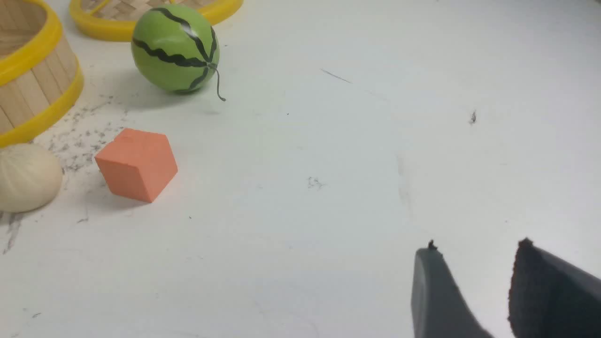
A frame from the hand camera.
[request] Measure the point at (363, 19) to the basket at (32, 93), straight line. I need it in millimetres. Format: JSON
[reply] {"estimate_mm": 353}
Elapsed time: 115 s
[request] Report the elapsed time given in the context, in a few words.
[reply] 115 seconds
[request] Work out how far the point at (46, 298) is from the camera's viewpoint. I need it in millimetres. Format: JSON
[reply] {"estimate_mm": 251}
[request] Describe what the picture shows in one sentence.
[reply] A toy watermelon, an orange-red block, a pale rounded object and parts of two yellow-rimmed baskets sit on a scuffed white surface, with dark gripper fingers at the lower right.
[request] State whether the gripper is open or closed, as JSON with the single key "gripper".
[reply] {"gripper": "open"}
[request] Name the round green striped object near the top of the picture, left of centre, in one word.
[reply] watermelon
